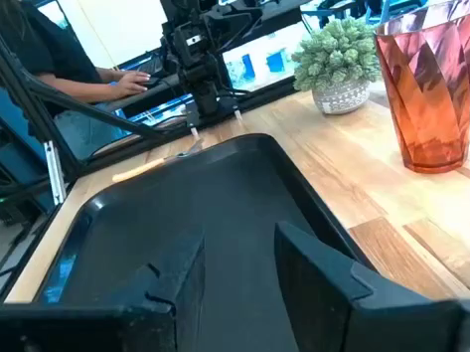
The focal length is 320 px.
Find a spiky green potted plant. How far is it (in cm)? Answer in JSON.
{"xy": [338, 69], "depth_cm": 49.4}
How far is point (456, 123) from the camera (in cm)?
31.9
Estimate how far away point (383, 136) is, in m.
0.452
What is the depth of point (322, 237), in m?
0.327
